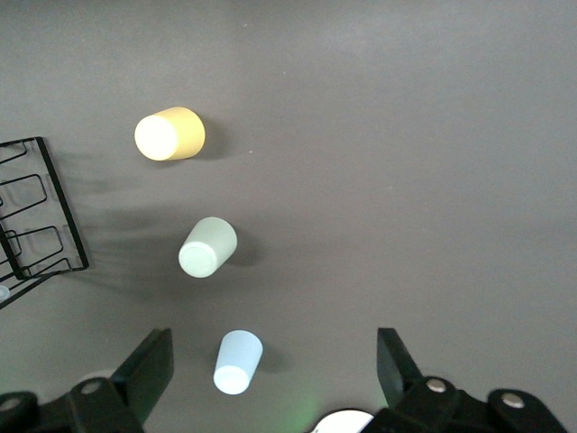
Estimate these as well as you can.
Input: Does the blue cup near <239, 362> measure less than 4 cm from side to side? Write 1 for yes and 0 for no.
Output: 0
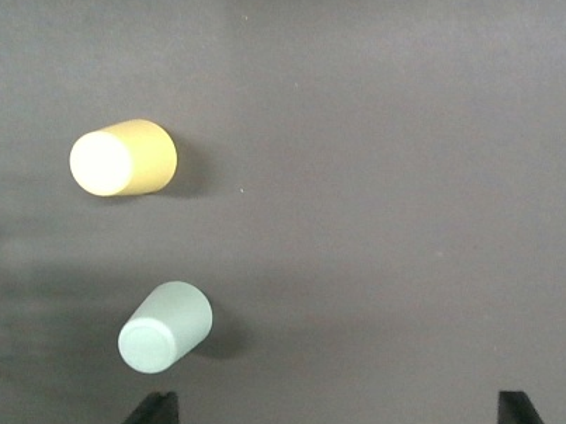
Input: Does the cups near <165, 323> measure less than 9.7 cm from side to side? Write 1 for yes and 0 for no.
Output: 1
